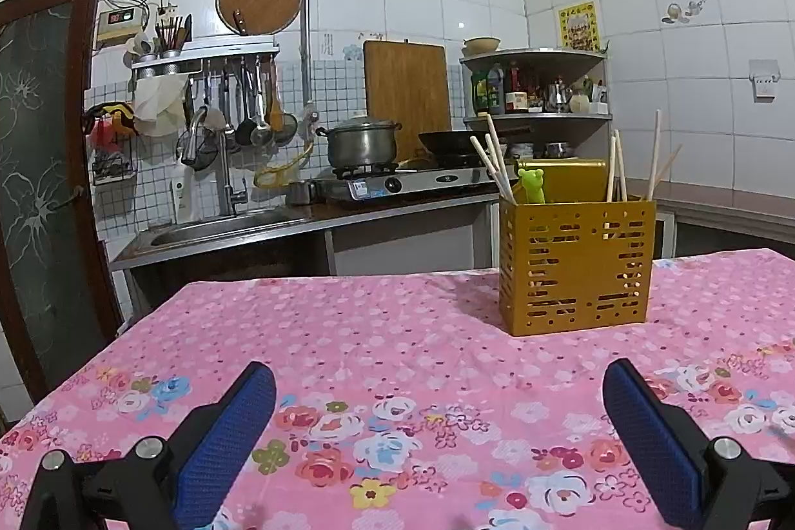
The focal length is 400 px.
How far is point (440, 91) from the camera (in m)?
1.822
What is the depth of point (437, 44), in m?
1.783
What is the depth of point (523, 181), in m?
0.342
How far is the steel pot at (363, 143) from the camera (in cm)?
135.8
